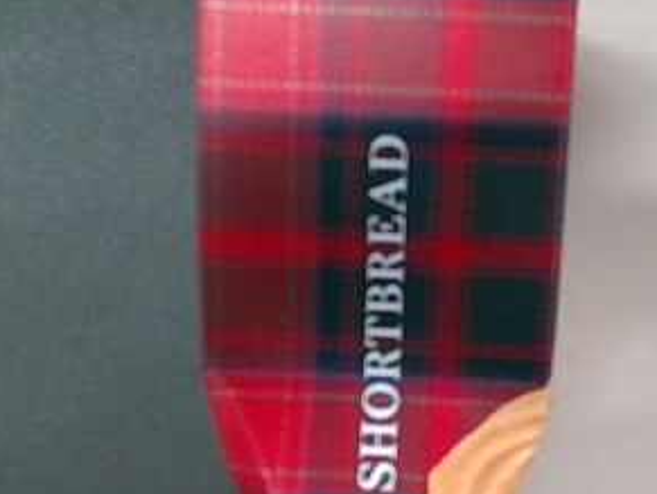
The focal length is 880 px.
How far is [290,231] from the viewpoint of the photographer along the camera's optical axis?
10.0 cm

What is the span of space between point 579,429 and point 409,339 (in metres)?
0.127

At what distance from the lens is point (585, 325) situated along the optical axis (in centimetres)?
20.7

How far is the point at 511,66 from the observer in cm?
9.5

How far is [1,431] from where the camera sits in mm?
225

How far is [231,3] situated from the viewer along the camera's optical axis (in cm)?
9.7

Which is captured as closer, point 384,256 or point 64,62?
point 384,256

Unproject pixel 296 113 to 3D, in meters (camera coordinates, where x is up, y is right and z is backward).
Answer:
(0.015, -0.003, -0.098)

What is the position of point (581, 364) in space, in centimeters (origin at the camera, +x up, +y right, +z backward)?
(-2.9, 6.2, -20.8)

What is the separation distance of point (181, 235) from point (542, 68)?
0.442 ft

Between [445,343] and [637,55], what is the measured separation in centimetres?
12.9

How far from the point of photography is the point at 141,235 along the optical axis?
21.6cm

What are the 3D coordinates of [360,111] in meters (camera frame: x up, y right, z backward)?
(0.015, 0.004, -0.097)

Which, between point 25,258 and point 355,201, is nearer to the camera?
point 355,201

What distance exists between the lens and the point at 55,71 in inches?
8.39

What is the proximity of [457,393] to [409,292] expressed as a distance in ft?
0.043

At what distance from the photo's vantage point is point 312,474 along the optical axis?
10.2cm

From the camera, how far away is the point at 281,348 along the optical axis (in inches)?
3.99

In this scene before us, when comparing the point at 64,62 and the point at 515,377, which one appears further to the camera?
the point at 64,62

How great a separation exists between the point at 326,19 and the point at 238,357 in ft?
0.128
